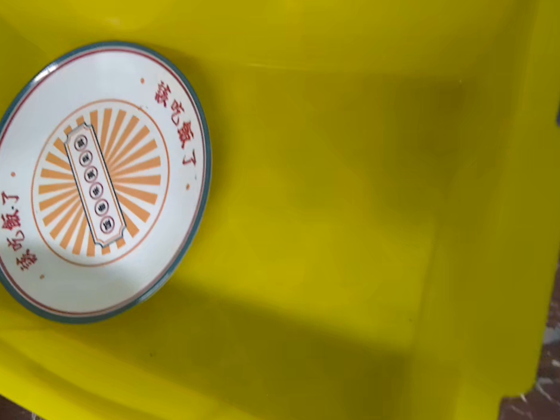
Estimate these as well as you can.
Q: Depth estimate for the spot at (285, 119), please. Report lengths in inches. Number only.
A: 11.2
Q: Could you estimate how far the spot at (50, 34) is from the camera, in inches? Number only.
A: 11.9
Q: Range to the spot at (168, 372), in inches? Number only.
A: 10.2
Q: If you stretched a string from the spot at (192, 140) straight to the spot at (388, 117), how long would it be, in inches? Number only.
A: 4.9
Q: Tell me how far into the scene the spot at (277, 219) sits, measured from the camera. Report lengths in inches. Number only.
A: 10.7
Q: What is the depth value of the spot at (192, 140), in inches? Number only.
A: 10.7
